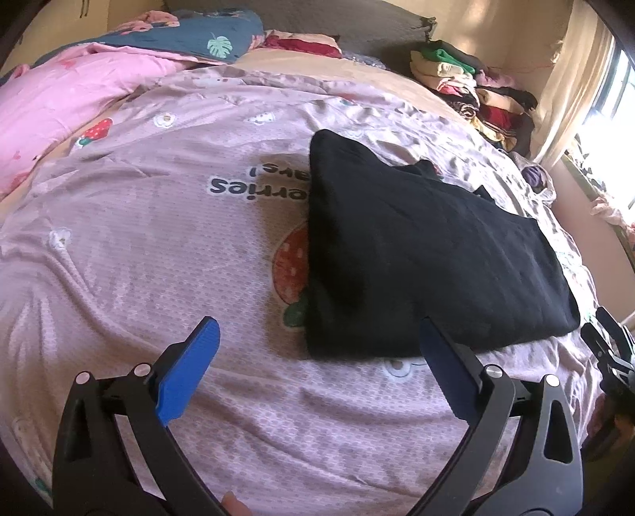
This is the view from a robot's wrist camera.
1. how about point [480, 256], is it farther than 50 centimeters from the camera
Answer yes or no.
No
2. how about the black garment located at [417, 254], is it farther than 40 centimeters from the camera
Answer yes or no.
No
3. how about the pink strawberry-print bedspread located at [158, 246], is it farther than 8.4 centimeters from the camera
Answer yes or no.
Yes
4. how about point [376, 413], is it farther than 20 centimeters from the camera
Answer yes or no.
No
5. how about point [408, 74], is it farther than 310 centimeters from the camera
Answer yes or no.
No
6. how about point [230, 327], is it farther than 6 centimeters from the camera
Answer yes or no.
Yes
